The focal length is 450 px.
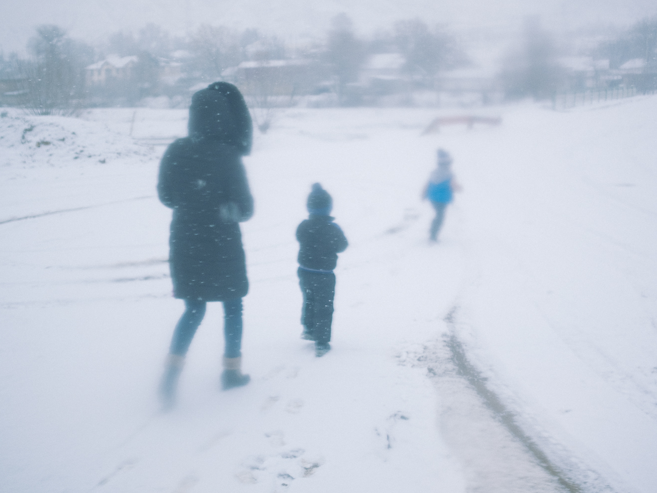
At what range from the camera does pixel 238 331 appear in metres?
2.41

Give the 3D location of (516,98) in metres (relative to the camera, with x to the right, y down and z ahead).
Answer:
(4.52, -3.56, 10.87)

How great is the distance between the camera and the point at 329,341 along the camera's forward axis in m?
3.11

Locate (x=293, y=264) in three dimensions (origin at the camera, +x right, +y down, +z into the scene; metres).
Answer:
(-0.40, 0.20, 5.12)

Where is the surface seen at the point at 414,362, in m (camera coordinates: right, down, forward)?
(0.55, 0.74, 2.90)

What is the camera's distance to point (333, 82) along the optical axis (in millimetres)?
18995

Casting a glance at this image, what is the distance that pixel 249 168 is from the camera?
1338cm

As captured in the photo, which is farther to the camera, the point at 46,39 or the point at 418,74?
the point at 46,39

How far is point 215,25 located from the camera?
18.8 metres

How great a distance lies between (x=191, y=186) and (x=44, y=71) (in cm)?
2186

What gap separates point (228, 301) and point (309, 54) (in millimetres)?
17845

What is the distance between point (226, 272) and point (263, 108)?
768 inches

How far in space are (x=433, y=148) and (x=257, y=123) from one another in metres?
9.95

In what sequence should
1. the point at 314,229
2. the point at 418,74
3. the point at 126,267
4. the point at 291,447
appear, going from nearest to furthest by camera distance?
the point at 291,447 → the point at 314,229 → the point at 126,267 → the point at 418,74

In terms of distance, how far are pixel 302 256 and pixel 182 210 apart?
960 millimetres

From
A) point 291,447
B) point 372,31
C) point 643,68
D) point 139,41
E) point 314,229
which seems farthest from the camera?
point 139,41

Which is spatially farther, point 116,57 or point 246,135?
point 116,57

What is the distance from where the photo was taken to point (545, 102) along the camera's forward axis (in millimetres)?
12591

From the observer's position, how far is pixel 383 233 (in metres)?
6.27

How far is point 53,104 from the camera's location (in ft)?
64.3

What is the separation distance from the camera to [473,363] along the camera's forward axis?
288 cm

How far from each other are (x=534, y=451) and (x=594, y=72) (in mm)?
12395

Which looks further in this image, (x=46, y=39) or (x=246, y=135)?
(x=46, y=39)
